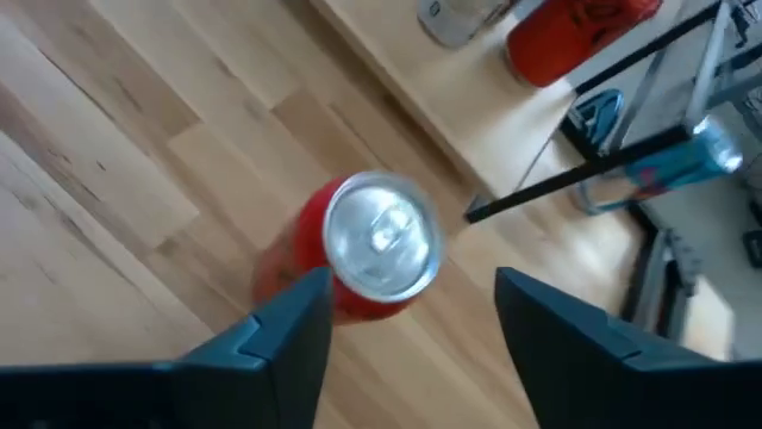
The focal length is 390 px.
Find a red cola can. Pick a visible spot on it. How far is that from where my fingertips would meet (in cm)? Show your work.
Where the fingertips would meet: pixel (425, 281), depth: about 10.9 cm
Red cola can: pixel (363, 231), depth: about 15.5 cm
Ahead = object depth - fingertip depth = 15.5 - 10.9 = 4.6 cm
Right of the fingertips: about -2.0 cm
Down from the fingertips: about -1.2 cm
Distance = sqrt(ahead^2 + right^2 + down^2) = sqrt(4.6^2 + (-2.0)^2 + (-1.2)^2) = 5.2 cm
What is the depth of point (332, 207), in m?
0.152
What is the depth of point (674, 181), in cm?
35.7
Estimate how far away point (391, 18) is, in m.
0.314
